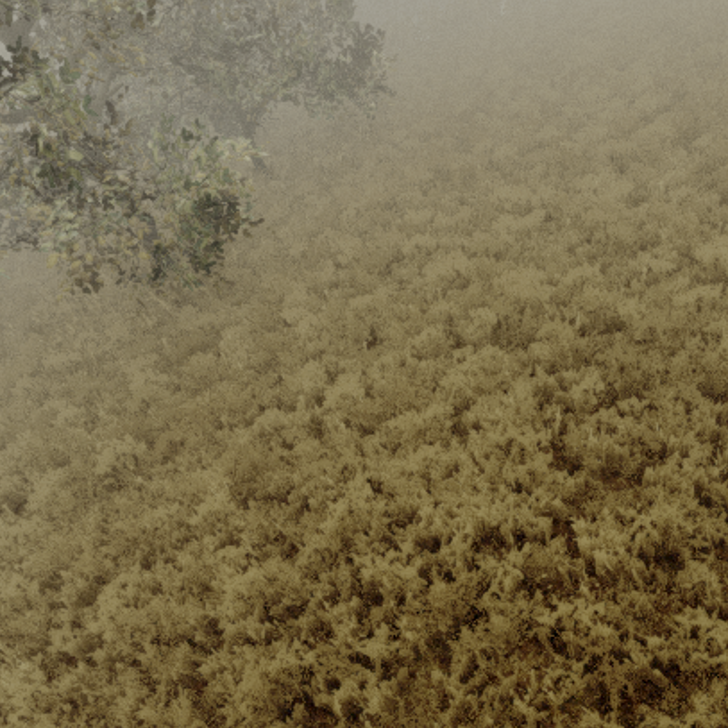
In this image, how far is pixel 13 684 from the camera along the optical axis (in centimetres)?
554

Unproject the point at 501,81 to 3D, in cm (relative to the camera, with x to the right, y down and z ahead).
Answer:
(511, -1005, 2129)

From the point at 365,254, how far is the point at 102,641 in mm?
7440

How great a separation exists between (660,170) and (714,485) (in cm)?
794

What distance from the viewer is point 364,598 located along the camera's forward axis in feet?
18.2

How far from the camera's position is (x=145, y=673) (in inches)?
212

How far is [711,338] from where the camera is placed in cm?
655

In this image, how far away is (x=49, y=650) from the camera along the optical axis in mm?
6010

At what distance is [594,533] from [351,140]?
16.4 m

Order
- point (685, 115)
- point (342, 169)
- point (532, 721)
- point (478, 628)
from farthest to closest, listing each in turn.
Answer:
point (342, 169), point (685, 115), point (478, 628), point (532, 721)

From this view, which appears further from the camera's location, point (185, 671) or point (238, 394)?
point (238, 394)

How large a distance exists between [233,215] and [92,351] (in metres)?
3.70

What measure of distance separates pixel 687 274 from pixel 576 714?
6.37 m

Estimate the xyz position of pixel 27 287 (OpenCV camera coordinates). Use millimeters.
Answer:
(-8444, -1832, 16474)

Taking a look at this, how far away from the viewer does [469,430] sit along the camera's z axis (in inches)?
261

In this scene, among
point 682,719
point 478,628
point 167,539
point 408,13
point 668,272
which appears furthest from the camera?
point 408,13

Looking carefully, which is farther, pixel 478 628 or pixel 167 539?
pixel 167 539

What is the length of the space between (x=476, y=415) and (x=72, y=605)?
16.5 ft

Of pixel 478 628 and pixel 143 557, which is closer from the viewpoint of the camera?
pixel 478 628

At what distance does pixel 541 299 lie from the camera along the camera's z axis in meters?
8.25

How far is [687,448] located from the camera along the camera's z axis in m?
5.44

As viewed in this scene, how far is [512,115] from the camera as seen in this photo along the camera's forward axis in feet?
57.2

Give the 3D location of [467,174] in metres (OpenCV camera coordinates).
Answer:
(2.52, -4.36, 13.70)
